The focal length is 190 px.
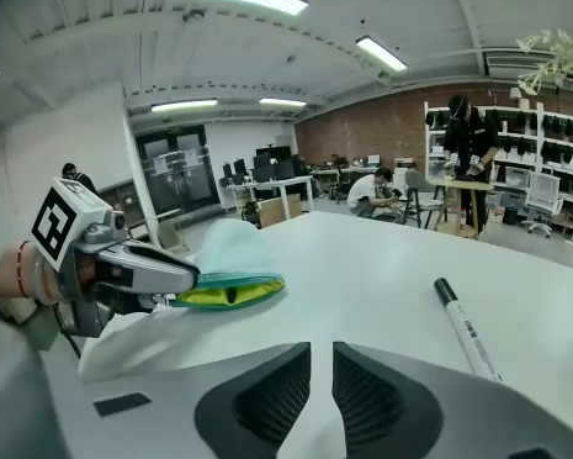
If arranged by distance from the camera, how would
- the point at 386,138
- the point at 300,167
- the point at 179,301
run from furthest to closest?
1. the point at 386,138
2. the point at 300,167
3. the point at 179,301

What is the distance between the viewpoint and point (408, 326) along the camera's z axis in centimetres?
13.5

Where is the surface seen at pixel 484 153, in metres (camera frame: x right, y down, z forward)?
(1.730, -0.769, 1.073)

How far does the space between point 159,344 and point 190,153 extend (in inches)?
228.94

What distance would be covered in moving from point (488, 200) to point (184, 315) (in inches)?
161.01

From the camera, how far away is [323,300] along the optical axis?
0.666ft

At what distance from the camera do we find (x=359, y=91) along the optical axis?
4.015 metres

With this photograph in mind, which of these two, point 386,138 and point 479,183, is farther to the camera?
point 386,138

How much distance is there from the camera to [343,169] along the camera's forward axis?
478.3 cm

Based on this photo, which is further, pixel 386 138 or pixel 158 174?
pixel 158 174

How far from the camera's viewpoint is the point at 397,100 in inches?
134.94

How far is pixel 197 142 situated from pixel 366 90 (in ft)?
15.067

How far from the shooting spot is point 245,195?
439.8cm

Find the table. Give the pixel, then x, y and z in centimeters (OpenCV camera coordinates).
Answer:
(376, 295), at (10.2, 7.5, 18.7)

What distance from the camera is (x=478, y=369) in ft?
0.222

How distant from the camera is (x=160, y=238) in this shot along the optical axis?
3.269m

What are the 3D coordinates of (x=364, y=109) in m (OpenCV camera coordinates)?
(1.857, -3.160, 4.167)

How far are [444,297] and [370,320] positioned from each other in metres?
0.084
